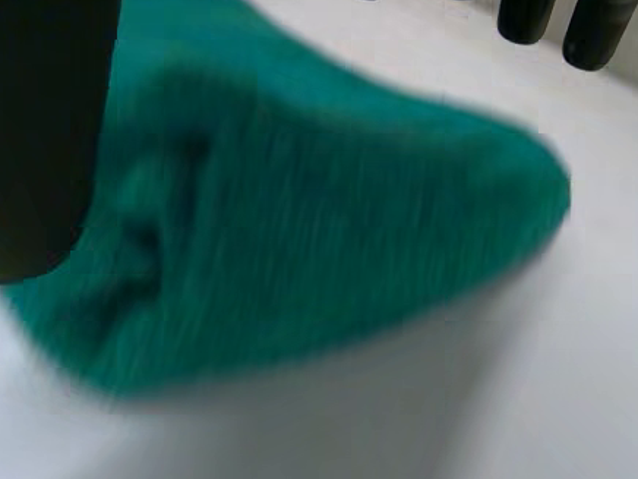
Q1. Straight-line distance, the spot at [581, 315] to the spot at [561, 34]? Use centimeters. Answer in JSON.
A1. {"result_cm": 46.1}

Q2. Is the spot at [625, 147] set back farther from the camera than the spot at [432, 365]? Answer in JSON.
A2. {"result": true}

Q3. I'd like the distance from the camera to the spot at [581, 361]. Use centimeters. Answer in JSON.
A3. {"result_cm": 19.2}

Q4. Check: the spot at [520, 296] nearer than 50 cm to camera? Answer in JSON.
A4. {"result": true}

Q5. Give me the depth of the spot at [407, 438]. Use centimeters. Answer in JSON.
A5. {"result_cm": 15.1}

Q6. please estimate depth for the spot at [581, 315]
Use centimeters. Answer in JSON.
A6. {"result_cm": 21.2}

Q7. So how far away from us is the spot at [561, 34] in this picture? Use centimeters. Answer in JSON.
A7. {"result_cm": 57.4}

